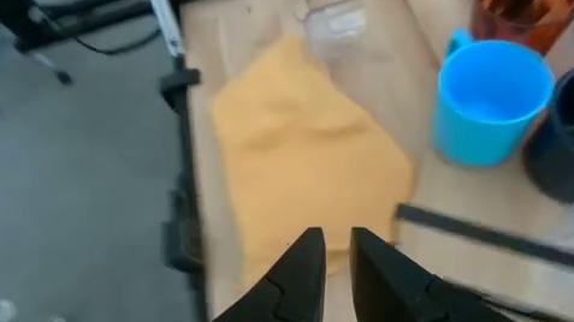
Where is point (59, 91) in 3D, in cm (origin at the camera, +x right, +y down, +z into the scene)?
(-108.0, -32.7, 190.7)

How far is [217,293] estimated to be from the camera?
16.51 inches

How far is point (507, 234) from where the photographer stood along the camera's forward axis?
21.8cm

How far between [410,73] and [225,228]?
0.305 m

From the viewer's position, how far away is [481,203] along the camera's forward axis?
36.3 cm

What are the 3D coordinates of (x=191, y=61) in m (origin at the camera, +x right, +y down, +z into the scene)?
(-0.141, -0.147, 0.594)

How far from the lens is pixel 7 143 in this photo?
1818 millimetres

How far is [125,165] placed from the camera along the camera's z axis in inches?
63.48

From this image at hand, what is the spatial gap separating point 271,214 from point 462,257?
7.80 inches

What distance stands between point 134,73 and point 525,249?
1.901 meters

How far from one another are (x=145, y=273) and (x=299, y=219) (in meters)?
1.129

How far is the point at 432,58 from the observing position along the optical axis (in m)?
0.507

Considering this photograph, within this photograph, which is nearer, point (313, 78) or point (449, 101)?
point (449, 101)

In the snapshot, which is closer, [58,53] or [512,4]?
[512,4]

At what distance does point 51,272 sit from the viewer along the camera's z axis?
1458 mm

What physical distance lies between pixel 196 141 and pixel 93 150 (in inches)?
53.50

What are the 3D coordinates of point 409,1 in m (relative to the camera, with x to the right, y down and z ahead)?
(0.177, -0.229, 0.561)

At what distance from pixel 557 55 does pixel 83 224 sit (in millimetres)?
1587

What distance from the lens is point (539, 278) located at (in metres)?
0.321

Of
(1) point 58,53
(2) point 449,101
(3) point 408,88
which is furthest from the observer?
(1) point 58,53

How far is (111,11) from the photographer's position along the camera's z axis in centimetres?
67.5

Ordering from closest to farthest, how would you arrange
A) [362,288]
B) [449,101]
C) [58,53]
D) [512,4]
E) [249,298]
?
[249,298], [362,288], [449,101], [512,4], [58,53]

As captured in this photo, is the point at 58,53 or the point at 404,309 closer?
the point at 404,309
